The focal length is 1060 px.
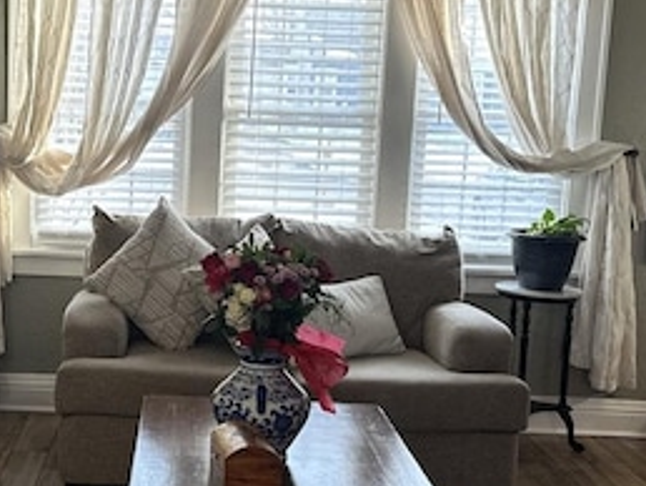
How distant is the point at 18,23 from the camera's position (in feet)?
15.0

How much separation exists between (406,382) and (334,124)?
1439 millimetres

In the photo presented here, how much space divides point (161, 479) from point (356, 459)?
58 cm

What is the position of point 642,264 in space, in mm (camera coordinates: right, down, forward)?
(1462, 98, 5132)

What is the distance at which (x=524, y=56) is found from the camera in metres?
4.84

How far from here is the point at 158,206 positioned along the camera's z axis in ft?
14.2

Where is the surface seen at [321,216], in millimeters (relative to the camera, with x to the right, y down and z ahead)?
(-14, -123, 4959)

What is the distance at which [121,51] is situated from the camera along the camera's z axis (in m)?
4.58

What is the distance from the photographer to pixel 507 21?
480 centimetres

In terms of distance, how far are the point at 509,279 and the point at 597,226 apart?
458 millimetres

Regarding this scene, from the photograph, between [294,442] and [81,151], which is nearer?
[294,442]

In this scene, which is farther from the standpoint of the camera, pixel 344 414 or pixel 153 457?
pixel 344 414

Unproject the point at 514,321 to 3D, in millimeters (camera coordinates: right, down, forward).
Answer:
(856, 358, 4955)

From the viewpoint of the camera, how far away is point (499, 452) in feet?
13.2

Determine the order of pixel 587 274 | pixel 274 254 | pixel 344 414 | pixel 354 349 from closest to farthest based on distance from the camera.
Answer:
1. pixel 274 254
2. pixel 344 414
3. pixel 354 349
4. pixel 587 274

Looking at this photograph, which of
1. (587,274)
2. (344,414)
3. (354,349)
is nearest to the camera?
(344,414)

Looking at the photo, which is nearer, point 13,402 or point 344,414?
point 344,414

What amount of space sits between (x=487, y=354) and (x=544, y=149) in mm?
1232

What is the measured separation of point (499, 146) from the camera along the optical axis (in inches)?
193

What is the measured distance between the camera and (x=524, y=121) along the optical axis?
4882mm

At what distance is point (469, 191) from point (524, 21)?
80 centimetres

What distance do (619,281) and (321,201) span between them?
1.38 metres

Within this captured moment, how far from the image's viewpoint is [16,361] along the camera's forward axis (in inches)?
190
